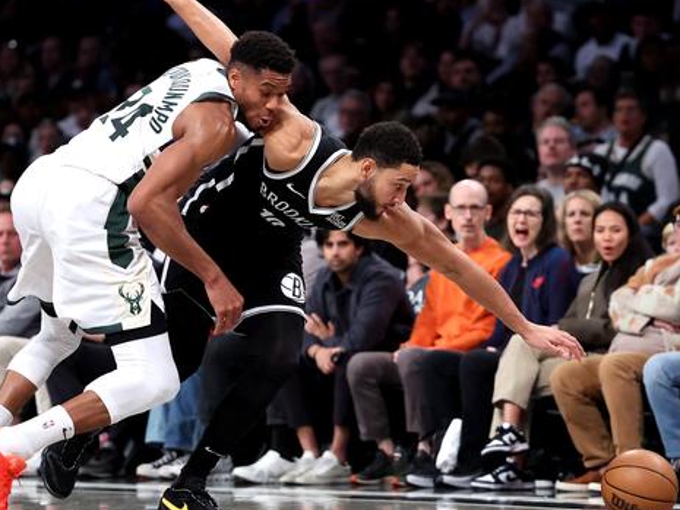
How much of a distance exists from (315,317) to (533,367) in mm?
2022

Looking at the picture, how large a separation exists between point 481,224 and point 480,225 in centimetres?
2

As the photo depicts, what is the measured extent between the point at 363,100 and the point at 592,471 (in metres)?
6.64

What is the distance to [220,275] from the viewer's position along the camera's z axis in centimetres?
874

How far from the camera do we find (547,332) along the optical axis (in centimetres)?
941

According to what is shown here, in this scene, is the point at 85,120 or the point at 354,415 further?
the point at 85,120

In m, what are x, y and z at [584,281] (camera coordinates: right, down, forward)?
(1.21, 0.13, 13.60)

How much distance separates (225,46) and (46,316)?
1.24m

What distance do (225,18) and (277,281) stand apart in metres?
13.8

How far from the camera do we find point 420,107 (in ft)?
64.2

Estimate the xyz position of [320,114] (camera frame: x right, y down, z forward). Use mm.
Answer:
(-142, -1045, 20375)

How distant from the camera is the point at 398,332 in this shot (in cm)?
1449

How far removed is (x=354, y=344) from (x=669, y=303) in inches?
85.1

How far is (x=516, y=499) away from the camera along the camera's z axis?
11813 mm

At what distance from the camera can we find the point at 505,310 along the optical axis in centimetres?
967

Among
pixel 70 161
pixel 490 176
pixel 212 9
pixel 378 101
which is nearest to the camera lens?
pixel 70 161

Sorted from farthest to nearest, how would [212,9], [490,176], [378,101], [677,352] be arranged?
[212,9] > [378,101] > [490,176] > [677,352]

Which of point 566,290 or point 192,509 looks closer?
point 192,509

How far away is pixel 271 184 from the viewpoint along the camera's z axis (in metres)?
9.38

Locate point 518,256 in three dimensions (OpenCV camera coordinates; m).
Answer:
(0.91, 0.01, 13.93)

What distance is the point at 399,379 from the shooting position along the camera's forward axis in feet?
45.8

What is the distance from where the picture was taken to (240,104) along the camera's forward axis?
908cm
